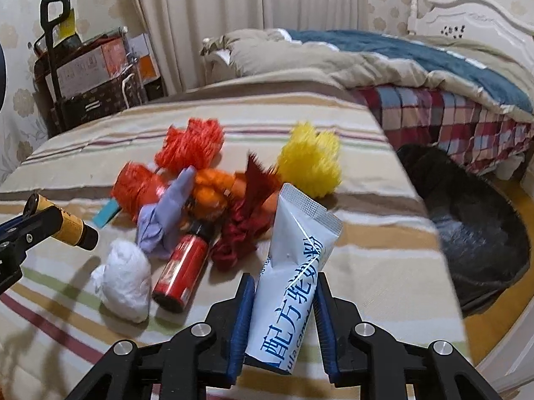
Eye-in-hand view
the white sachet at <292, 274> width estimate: 1.0 in
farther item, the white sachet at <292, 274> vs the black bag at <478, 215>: the black bag
